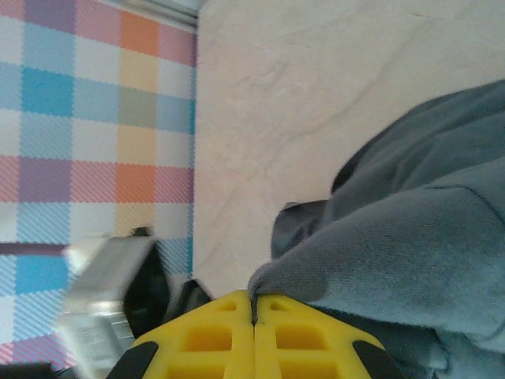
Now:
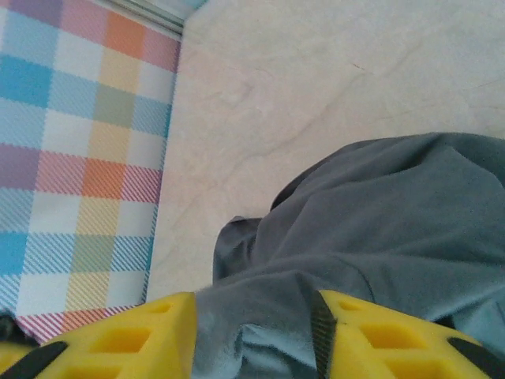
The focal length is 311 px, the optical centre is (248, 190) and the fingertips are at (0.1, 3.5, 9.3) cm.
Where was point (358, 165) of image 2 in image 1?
[450, 120]
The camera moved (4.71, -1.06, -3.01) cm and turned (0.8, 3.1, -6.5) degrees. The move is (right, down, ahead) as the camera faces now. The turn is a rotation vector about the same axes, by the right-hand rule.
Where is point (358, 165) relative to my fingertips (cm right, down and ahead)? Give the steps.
In image 1: (450, 120)
Lens distortion: small
With the camera's turn undone = (450, 120) rotated by (-0.8, -3.1, 6.5) degrees = (432, 148)
Shift in x = 432 - 358 = 74 px
Pixels from centre = 432 - 248 = 184 px
Depth = (focal length * move right - pixels from centre * move ahead) / shift = (311 * 4.71 - 184 * (-3.01)) / 74 = (1464.81 - (-553.84)) / 74 = 2018.65 / 74 = 27.3 cm
Right of the camera = (x - centre x) * depth / focal length = (358 - 248) * 27.3 / 311 = 9.7 cm
Down from the camera = (y - centre y) * depth / focal length = (165 - 190) * 27.3 / 311 = -2.2 cm
Offset = (right, down, depth) - fingertips = (9.7, -2.2, 27.3) - (0.1, 3.5, 9.3) = (9.6, -5.7, 18.0) cm
Would the fingertips close on that exact spot? no
